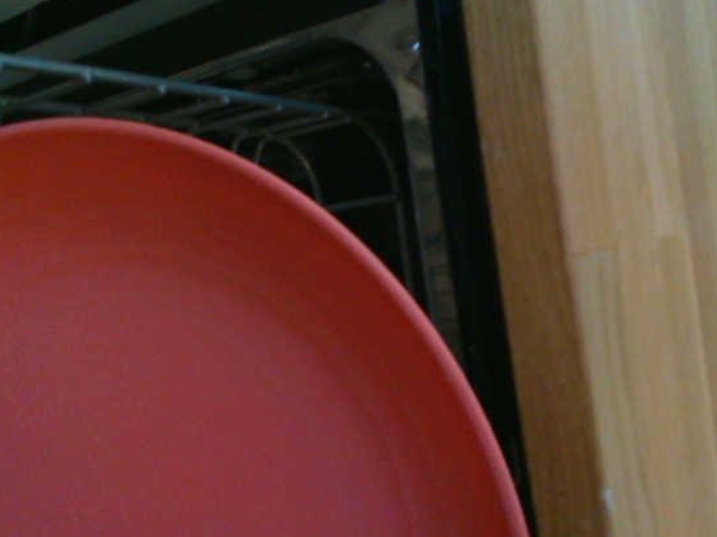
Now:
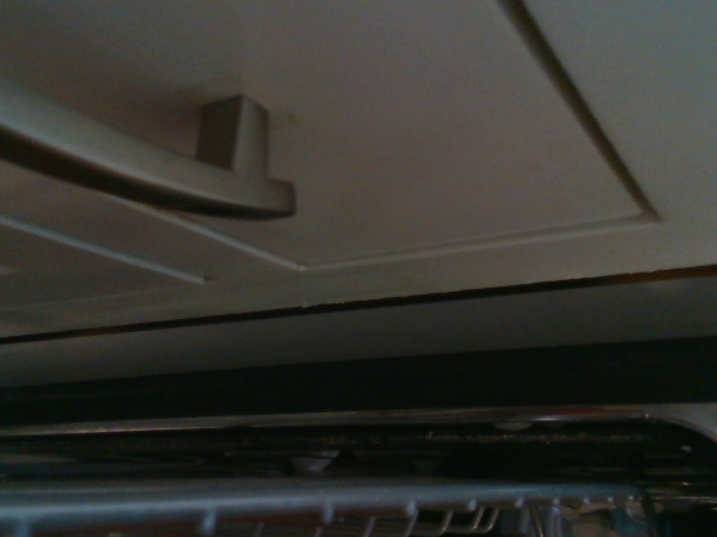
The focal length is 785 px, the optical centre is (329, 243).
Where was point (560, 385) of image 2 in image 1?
[250, 22]
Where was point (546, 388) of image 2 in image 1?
[242, 27]
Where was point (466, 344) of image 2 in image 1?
[182, 2]
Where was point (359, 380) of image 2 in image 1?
[120, 56]
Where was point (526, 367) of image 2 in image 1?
[227, 12]
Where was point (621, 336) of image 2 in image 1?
out of view
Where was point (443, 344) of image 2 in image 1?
[166, 6]
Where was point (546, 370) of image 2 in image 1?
[240, 11]
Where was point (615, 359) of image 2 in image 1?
out of view
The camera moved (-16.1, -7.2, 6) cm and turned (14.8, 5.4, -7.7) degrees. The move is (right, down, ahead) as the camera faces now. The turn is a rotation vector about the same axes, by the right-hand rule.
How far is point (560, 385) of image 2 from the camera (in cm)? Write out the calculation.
Same point in image 1: (250, 22)
Lens distortion: small
With the camera's turn undone = (250, 22) rotated by (-14.8, -5.4, 7.7) degrees = (195, 215)
Parallax in x = 195 - 560 = -365 px
Pixels from centre = 195 - 329 = -134 px
Depth = (focal length * move right - pixels from centre * move ahead) / parallax = (785 * (-16.1) - (-134) * 6) / (-365) = (-12638.5 - (-804)) / (-365) = -11834.5 / (-365) = 32.4 cm
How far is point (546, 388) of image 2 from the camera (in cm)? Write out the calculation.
Same point in image 1: (242, 27)
Lens distortion: small
With the camera's turn undone = (242, 27) rotated by (-14.8, -5.4, 7.7) degrees = (186, 219)
Parallax in x = 186 - 546 = -360 px
Pixels from centre = 186 - 329 = -143 px
Depth = (focal length * move right - pixels from centre * move ahead) / parallax = (785 * (-16.1) - (-143) * 6) / (-360) = (-12638.5 - (-858)) / (-360) = -11780.5 / (-360) = 32.7 cm
